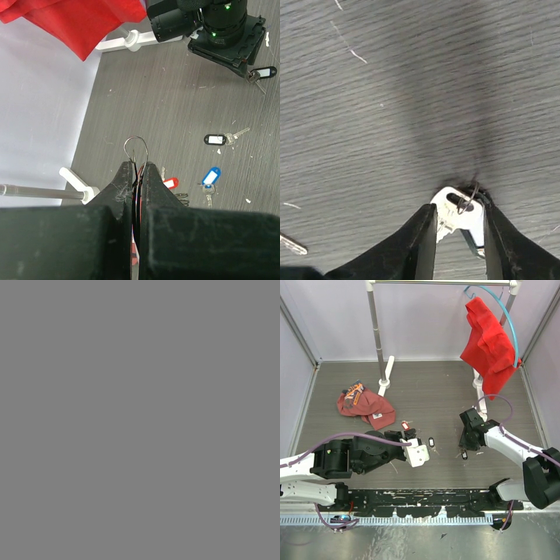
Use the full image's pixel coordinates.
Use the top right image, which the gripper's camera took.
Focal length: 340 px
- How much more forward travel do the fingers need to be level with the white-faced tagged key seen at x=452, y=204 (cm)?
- 1.3 centimetres.
